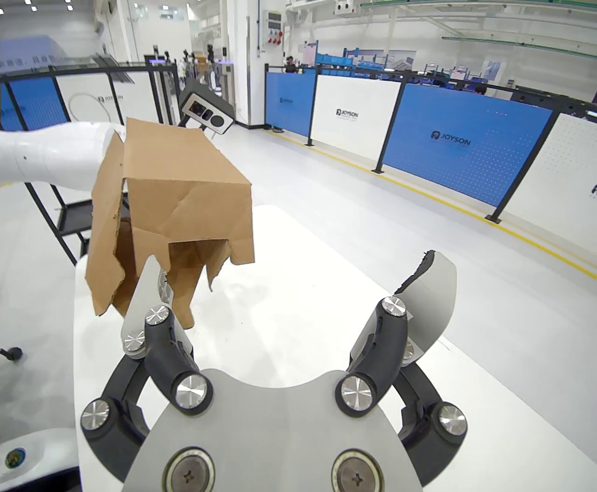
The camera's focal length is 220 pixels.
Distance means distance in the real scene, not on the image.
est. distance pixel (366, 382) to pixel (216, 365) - 15 inches
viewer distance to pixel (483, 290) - 57 inches
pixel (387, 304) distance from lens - 3 inches
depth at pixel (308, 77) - 134 inches
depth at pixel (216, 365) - 15 inches
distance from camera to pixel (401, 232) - 76 inches
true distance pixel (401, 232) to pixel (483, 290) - 29 inches
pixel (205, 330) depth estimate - 17 inches
